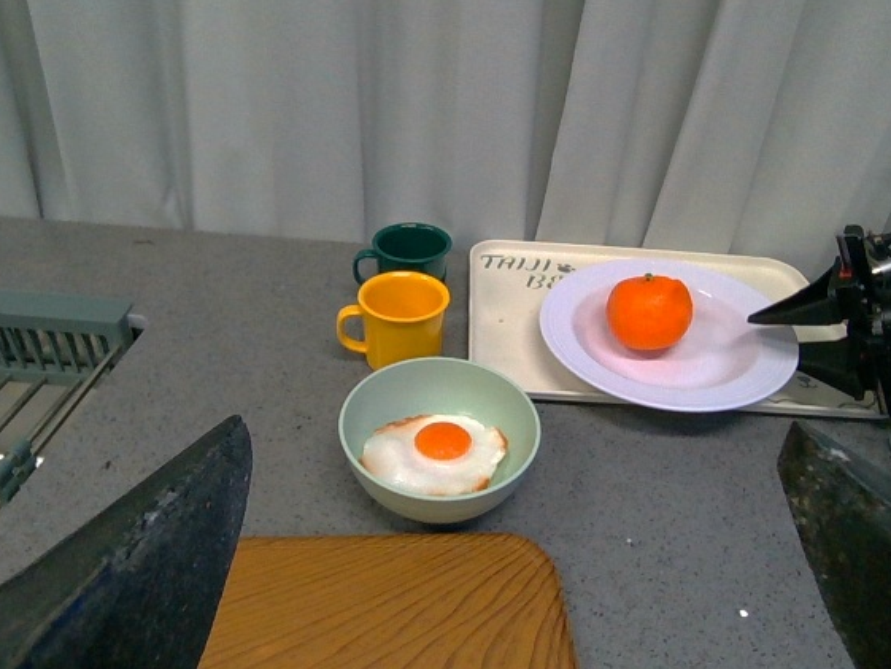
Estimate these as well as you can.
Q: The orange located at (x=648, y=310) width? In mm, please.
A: 72
